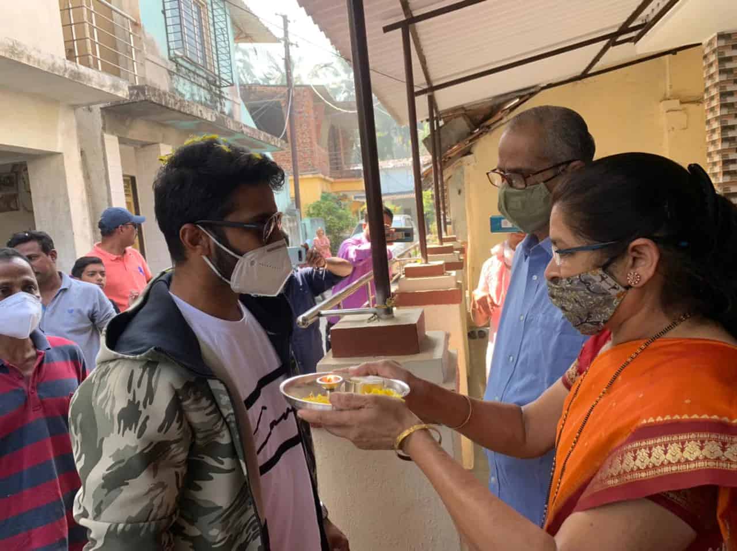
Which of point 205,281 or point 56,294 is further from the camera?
point 56,294

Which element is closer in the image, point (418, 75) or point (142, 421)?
point (142, 421)

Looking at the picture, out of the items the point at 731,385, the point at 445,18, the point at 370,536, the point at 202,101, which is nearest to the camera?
the point at 731,385

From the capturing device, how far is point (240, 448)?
1.30m

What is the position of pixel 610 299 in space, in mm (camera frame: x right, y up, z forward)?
(557, -55, 1271)

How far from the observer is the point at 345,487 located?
7.29 ft

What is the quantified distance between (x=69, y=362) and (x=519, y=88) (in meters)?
7.94

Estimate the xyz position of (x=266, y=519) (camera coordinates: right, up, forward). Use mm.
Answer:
(-284, -677, 1529)

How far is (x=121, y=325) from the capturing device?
1310mm

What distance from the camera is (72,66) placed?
6539 millimetres

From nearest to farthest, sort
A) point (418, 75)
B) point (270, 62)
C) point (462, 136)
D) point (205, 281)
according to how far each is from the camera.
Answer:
1. point (205, 281)
2. point (418, 75)
3. point (462, 136)
4. point (270, 62)

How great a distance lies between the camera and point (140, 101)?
831 cm

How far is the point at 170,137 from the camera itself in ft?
34.0

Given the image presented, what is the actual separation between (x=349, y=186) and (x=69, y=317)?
29356 millimetres

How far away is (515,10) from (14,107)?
575 centimetres

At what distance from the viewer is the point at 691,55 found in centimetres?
873

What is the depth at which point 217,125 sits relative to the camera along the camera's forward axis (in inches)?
424

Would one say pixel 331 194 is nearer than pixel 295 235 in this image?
No

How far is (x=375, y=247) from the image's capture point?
8.04 ft

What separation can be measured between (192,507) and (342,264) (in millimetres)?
2965

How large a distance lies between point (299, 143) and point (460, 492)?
30.0 m

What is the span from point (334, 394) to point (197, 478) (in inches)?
14.9

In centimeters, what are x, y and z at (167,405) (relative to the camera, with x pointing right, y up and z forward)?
(-43, -28, 118)
